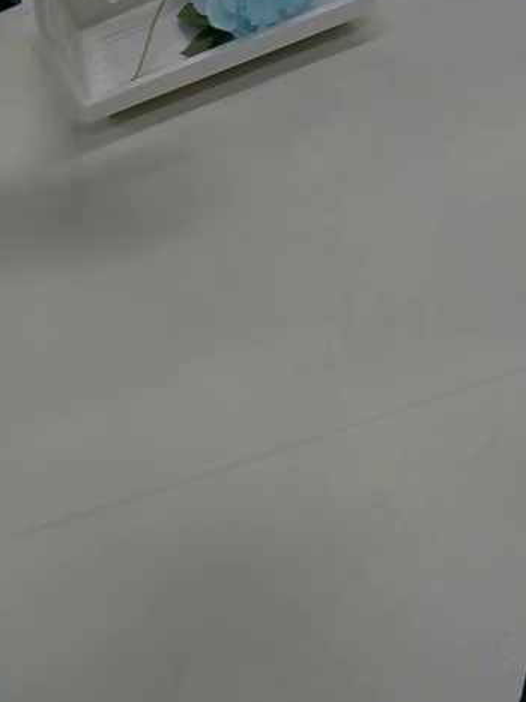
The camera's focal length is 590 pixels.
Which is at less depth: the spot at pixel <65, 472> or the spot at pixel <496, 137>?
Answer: The spot at pixel <65, 472>.
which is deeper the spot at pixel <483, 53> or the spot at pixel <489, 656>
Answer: The spot at pixel <483, 53>.
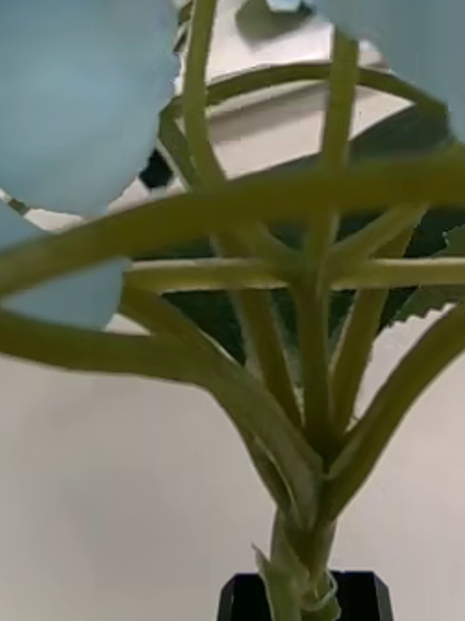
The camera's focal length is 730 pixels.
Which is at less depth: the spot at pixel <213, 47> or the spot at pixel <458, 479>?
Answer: The spot at pixel <458, 479>.
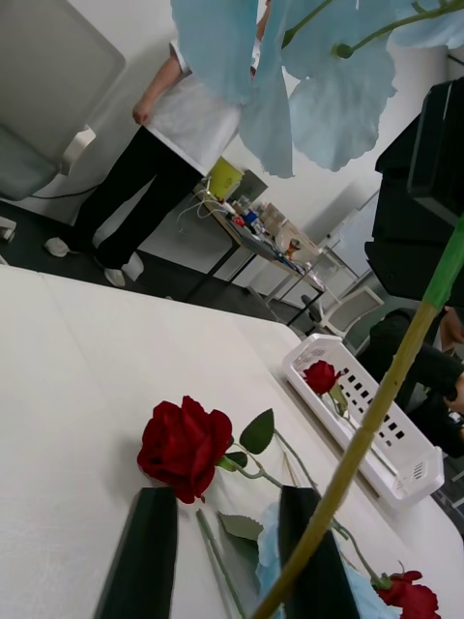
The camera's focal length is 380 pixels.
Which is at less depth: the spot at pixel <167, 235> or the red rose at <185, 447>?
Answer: The red rose at <185, 447>.
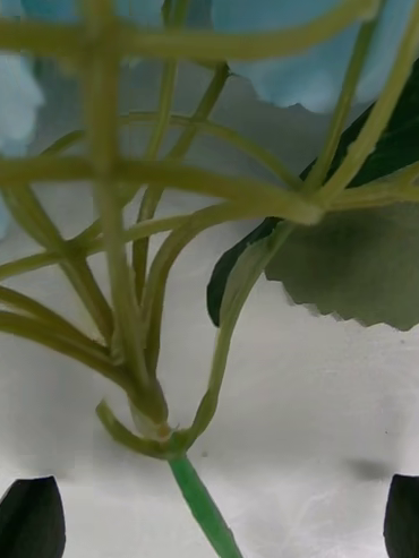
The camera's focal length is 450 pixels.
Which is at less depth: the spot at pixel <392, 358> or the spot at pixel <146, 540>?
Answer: The spot at pixel <392, 358>.
